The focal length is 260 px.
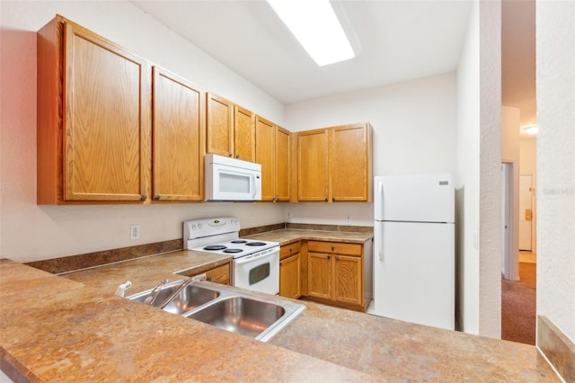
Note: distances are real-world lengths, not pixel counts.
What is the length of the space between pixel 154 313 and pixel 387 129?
3402 millimetres

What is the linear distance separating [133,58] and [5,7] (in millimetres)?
613

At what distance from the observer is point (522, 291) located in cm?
384

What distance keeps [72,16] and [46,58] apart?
0.44 m

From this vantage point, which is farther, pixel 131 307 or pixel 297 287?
pixel 297 287

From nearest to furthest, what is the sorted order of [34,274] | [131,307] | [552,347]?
[552,347] < [131,307] < [34,274]

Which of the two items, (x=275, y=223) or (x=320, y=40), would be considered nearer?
(x=320, y=40)

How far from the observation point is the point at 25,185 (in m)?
1.49

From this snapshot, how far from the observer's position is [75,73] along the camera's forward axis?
4.69ft

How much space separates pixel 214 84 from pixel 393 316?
3.11 meters

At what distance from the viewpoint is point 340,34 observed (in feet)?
7.17

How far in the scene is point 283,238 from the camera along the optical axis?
3.09 m

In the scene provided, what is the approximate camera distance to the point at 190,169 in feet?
7.04

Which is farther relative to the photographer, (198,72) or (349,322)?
(198,72)

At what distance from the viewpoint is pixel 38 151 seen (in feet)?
4.98

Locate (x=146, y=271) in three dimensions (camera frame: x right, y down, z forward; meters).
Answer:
(-0.90, 0.51, 1.68)

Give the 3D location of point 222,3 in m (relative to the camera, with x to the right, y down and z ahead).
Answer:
(-0.50, -1.46, 2.03)

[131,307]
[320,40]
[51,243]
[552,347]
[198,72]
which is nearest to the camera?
[552,347]

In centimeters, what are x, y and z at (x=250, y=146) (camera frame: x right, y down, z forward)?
(-41, -49, 292)

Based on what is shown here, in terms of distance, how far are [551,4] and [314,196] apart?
298cm

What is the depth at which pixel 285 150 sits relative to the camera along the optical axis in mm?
3627

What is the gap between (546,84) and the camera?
67cm

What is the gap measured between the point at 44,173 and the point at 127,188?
1.32 ft
